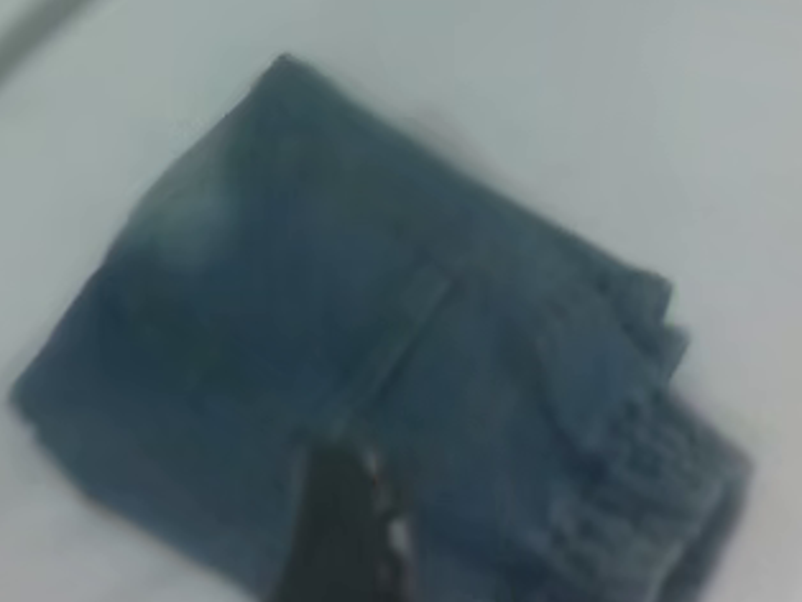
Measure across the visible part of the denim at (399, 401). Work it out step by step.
Actual span ≈ 28.3 cm
Endpoints: (121, 235), (704, 584)
Span in the image = √((704 - 121)² + (584 - 235)²) = 679 px
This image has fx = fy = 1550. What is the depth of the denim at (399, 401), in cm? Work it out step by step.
Depth = focal length × actual span / span in the image = 1550 × 28.3 / 679 = 64.6 cm
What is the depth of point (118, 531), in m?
0.679
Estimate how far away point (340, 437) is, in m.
0.648
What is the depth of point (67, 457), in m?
0.672
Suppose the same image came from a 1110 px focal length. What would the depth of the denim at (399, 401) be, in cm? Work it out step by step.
Depth = focal length × actual span / span in the image = 1110 × 28.3 / 679 = 46.3 cm
